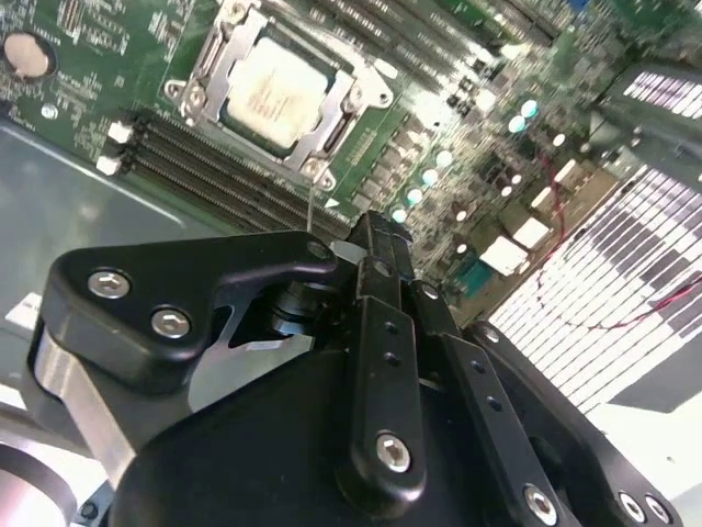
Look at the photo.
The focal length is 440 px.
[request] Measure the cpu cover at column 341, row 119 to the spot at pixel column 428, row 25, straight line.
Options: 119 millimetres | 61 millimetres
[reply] 61 millimetres
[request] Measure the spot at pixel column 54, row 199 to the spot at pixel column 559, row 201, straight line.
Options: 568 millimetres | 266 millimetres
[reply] 266 millimetres
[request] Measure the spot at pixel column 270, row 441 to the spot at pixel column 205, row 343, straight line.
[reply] 20 millimetres
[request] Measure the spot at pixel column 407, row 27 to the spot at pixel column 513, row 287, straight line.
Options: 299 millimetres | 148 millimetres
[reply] 148 millimetres
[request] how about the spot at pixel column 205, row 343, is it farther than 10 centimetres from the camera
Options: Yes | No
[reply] No
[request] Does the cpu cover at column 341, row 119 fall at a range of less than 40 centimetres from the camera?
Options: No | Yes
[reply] Yes
